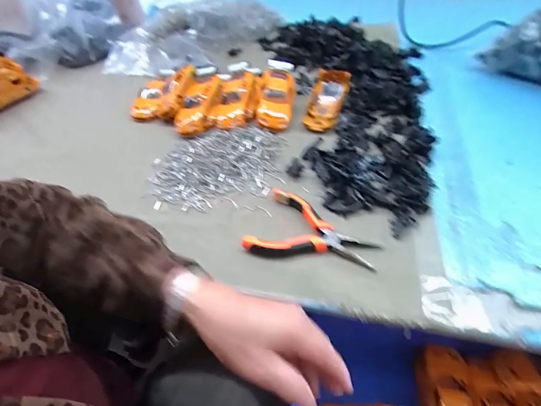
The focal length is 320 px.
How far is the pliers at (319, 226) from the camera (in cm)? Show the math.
Opposite edges: (241, 237), (376, 270)
Actual size across the line of sight ≈ 16.5 cm
Size in the image = √((376 - 241)² + (270 - 237)²) = 139 px
Depth = focal length × actual size / size in the image = 320 × 16.5 / 139 = 38.0 cm
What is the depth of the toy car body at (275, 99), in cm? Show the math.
Opposite edges: (283, 61), (271, 131)
Actual size across the line of sight ≈ 12.3 cm
Size in the image = √((283 - 271)² + (131 - 61)²) = 71 px
Depth = focal length × actual size / size in the image = 320 × 12.3 / 71 = 55.4 cm
